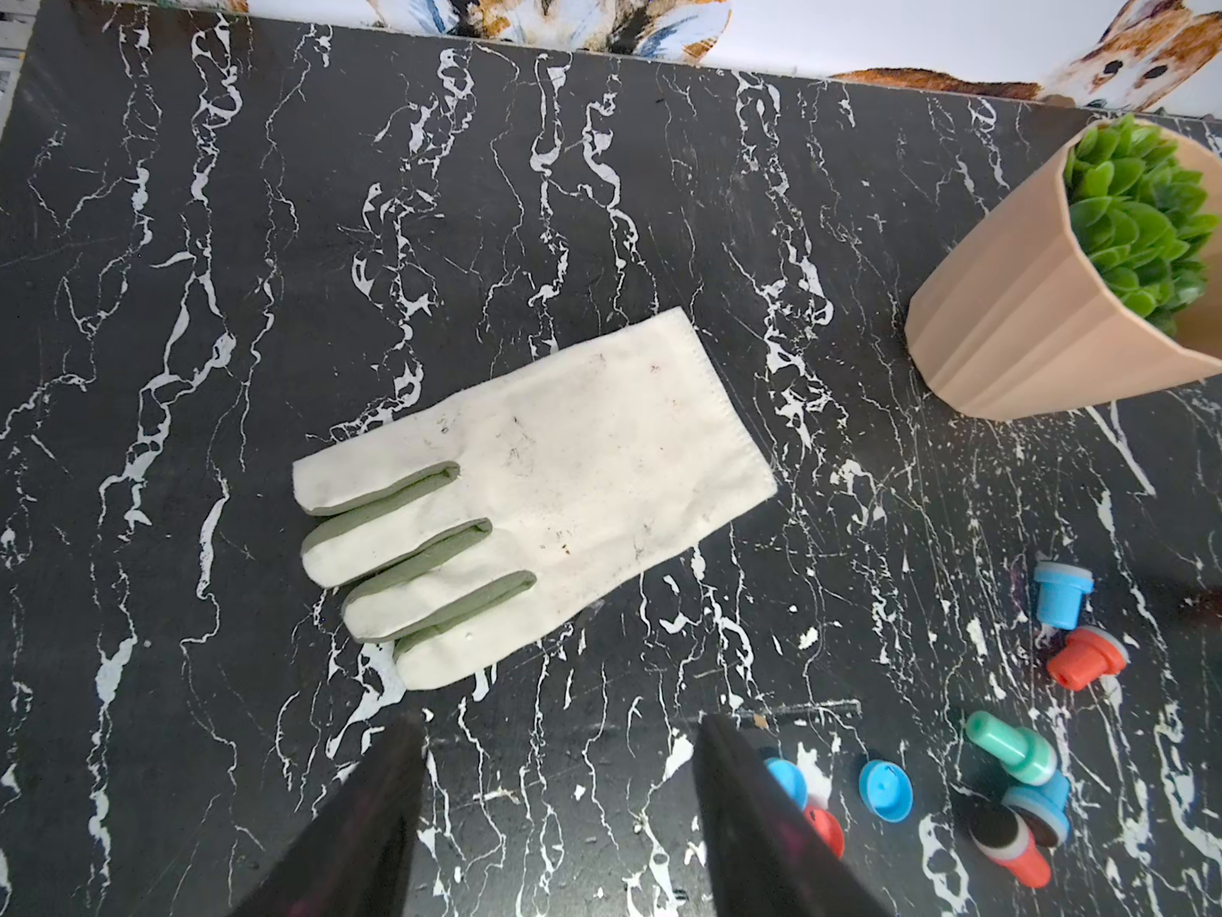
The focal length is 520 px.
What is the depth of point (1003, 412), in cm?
33.5
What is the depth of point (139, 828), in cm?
23.1
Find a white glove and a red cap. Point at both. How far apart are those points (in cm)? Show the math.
White glove: at (522, 495), depth ≈ 28.8 cm
Red cap: at (1091, 656), depth ≈ 30.2 cm
Offset across the image ≈ 34.5 cm
Depth offset = 30.2 - 28.8 = 1.4 cm
Distance = sqrt(offset across the image^2 + depth offset^2) = sqrt(34.5^2 + 1.4^2) = 34.5 cm
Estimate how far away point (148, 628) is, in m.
0.253
